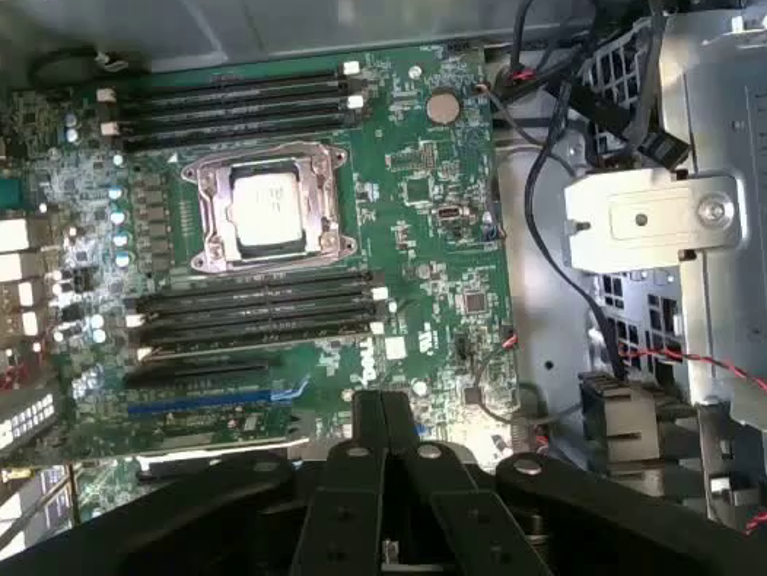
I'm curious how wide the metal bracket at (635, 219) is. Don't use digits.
five centimetres

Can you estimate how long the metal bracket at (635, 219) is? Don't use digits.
eight centimetres

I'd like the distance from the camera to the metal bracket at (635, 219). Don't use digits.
twenty-eight centimetres

